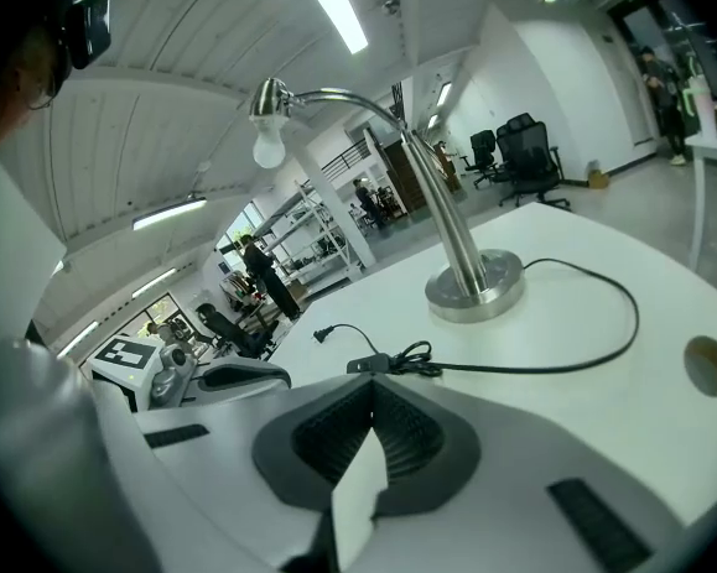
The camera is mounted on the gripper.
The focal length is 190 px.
which of the surface at (382, 345) and the switch at (374, 365) does the camera see from farther away
Answer:
the surface at (382, 345)
Please report the distance between the lens and the surface at (360, 253). A rough figure will do.
Answer:
3.44 m
Identify whichever of the surface at (365, 344) and the surface at (489, 198) lies farther from the camera.
Answer:
the surface at (489, 198)
I wonder if the surface at (242, 163) is further away from the camera than the surface at (495, 228).
Answer:
yes
Estimate how far the surface at (495, 228) lies from the switch at (374, 365) in the physical scene. A rough figure will do.
Answer:
0.41 m
Measure how far the surface at (382, 345) and the surface at (489, 198) are from each other. A rough figure will do.
Answer:
3.65 m
